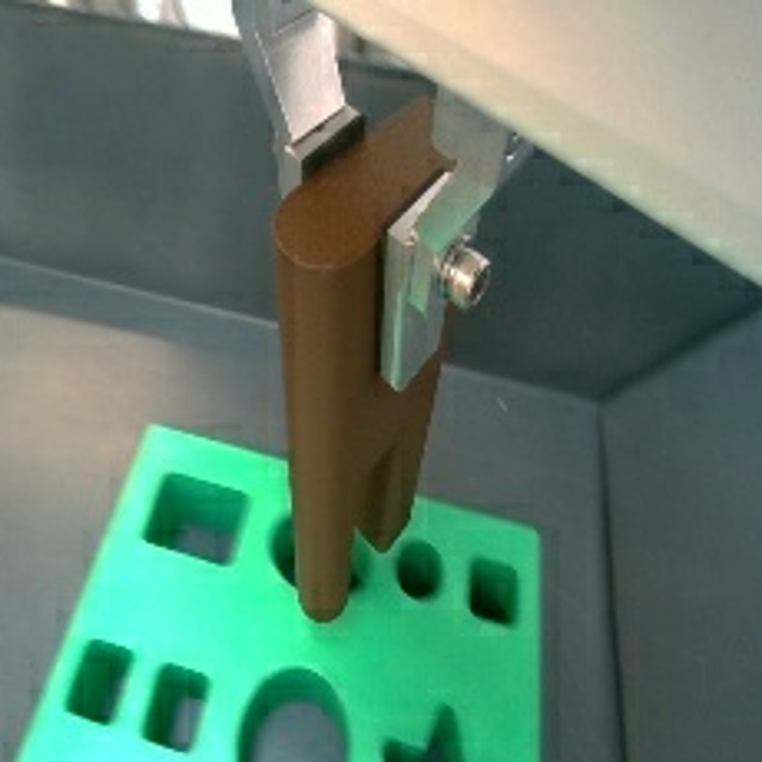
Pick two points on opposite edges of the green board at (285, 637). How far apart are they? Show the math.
Actual size ≈ 23.6 cm
Endpoints: (67, 637), (538, 637)
Size in pixels = 538 − 67 = 471 px
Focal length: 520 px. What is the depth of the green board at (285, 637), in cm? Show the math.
Depth = focal length × actual size / size in pixels = 520 × 23.6 / 471 = 26.1 cm
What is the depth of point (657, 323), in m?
0.339
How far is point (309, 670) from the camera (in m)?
0.253
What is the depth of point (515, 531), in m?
0.287
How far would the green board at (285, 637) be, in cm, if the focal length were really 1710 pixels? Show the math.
Depth = focal length × actual size / size in pixels = 1710 × 23.6 / 471 = 85.7 cm
